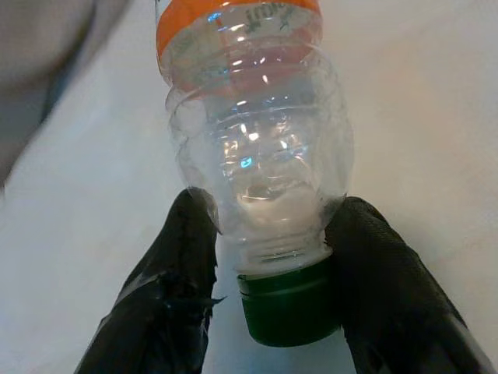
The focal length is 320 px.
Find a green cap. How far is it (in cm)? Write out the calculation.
Location: (285, 312)
Opposite edges: (245, 315), (334, 297)
Apparent span = √((334 - 245)² + (315 - 297)²) = 91 px
Physical span ≈ 2.3 cm
Distance from the camera = focal length · physical span / apparent span = 320 · 2.3 / 91 = 8.1 cm
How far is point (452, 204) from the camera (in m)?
0.095
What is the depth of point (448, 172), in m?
0.100
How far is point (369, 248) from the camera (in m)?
0.073
